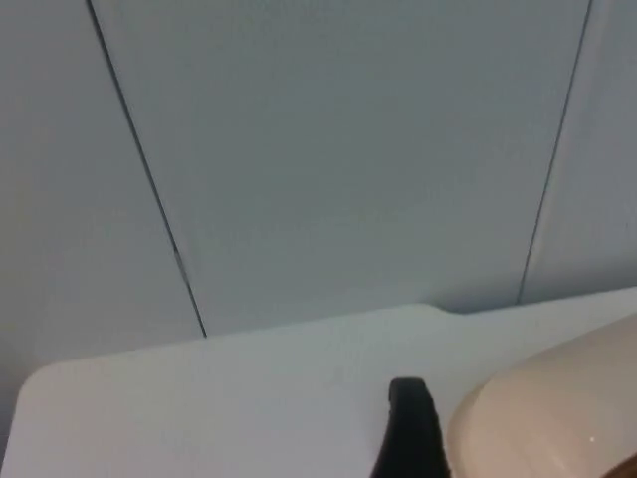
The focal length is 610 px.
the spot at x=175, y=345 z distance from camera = 73.8 centimetres
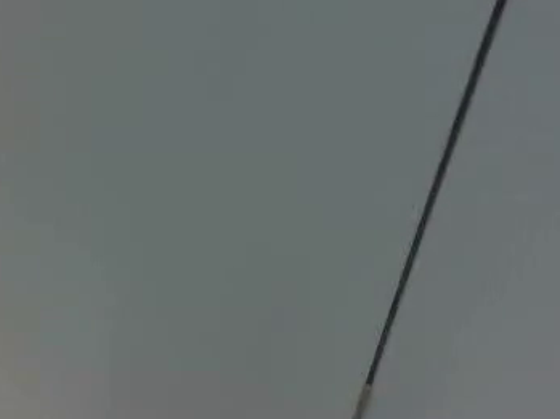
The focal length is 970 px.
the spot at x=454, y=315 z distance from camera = 49.0 centimetres
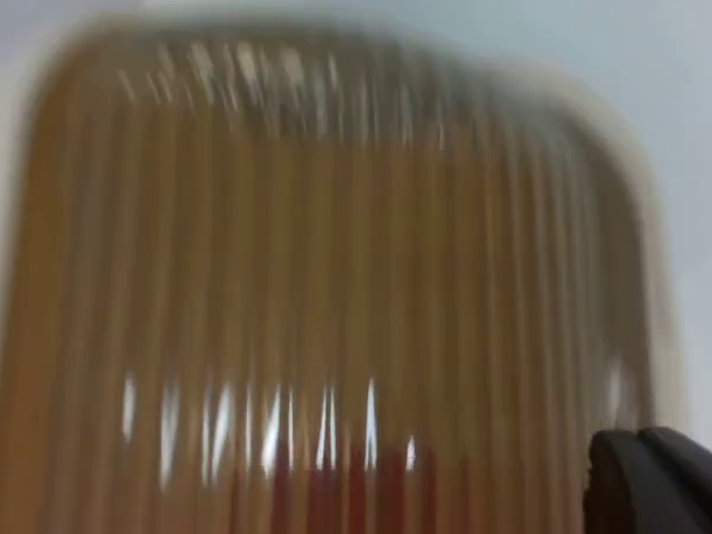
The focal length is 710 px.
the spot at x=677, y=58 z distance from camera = 35.1 centimetres
